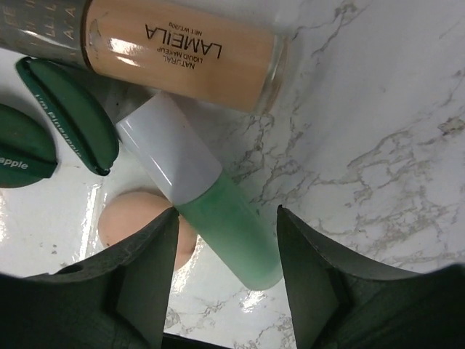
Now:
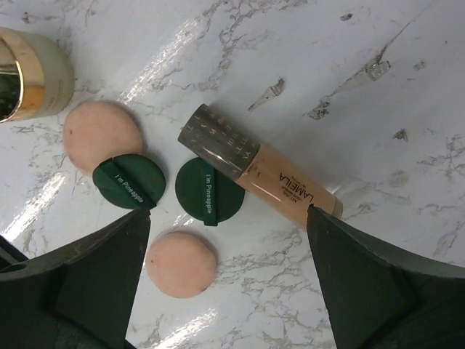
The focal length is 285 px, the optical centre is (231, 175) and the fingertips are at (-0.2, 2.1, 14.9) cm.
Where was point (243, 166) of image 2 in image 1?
[76, 40]
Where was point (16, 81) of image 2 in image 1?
out of view
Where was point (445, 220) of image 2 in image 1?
out of view
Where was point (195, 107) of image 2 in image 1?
out of view
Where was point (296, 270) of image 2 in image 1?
[288, 165]
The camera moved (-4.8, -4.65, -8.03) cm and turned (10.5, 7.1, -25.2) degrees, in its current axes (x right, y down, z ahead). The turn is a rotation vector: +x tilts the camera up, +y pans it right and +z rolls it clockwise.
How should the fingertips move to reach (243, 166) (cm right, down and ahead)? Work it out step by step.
Match in image 1: (76, 40)
Lens distortion: small
Without the rotation = (76, 40) rotated by (-10.5, -7.1, 25.2) degrees = (106, 34)
Parallax in x = 106 - 243 = -137 px
Pixels from centre = 106 - 231 = -125 px
Depth = (focal length * move right - pixels from centre * move ahead) / parallax = (285 * (-4.8) - (-125) * (-8.03)) / (-137) = (-1368 - 1003.75) / (-137) = -2371.75 / (-137) = 17.3 cm
Right of the camera = (x - centre x) * depth / focal length = (243 - 231) * 17.3 / 285 = 0.7 cm
Down from the camera = (y - centre y) * depth / focal length = (166 - 175) * 17.3 / 285 = -0.5 cm
From the fingertips = (right, down, depth) - fingertips = (0.7, -0.5, 17.3) - (-0.2, 2.1, 14.9) = (0.9, -2.6, 2.4) cm
If I closed now, would that point be between the fingertips? no
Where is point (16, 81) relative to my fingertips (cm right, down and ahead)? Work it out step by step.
Match in image 1: out of view, so can't triangulate
Estimated depth ≈ 15.8 cm
Right of the camera ≈ -12.1 cm
Down from the camera ≈ -5.3 cm
From the fingertips = (right, down, depth) - fingertips = (-12.1, -5.3, 15.8) - (-0.2, 2.1, 14.9) = (-11.9, -7.4, 0.9) cm
If I closed now, would that point be between the fingertips? no
